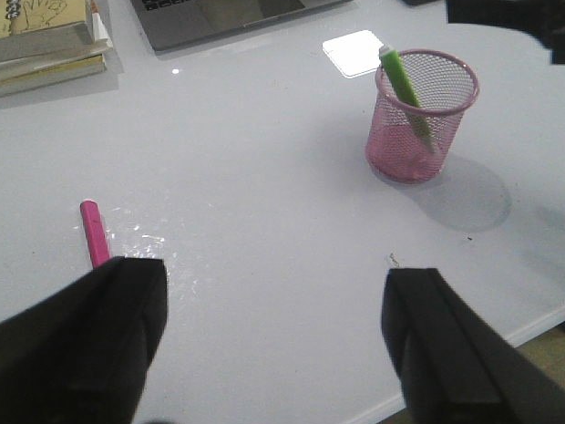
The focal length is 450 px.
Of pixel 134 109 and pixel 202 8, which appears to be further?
pixel 202 8

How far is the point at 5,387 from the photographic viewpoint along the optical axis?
0.07 m

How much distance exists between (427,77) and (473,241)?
0.528 feet

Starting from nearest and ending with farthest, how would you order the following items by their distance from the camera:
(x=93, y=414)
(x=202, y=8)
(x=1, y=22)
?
(x=93, y=414) < (x=1, y=22) < (x=202, y=8)

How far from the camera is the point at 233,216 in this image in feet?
1.41

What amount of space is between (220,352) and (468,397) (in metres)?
0.31

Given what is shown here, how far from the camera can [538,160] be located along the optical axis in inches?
18.36

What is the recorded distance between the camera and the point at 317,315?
37.4cm

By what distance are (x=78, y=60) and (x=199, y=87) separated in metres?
0.15

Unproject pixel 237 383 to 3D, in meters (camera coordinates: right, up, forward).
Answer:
(-0.034, -0.129, 0.345)

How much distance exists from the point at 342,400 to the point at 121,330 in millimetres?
288

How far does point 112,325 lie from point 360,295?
0.32m

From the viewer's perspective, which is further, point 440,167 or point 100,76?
point 100,76

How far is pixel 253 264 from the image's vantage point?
1.316ft

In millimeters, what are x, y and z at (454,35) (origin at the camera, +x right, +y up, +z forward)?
(231, 238, 595)

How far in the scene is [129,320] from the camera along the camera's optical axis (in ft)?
0.29

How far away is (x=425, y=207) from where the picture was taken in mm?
434

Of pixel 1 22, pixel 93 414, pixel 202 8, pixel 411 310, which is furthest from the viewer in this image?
pixel 202 8

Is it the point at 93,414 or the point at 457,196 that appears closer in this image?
the point at 93,414

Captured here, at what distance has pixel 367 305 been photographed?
379mm

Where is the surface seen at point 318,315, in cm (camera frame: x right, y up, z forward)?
(3.0, -8.5, 37.4)

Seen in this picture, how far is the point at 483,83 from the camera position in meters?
0.54

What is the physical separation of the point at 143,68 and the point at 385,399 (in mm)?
464
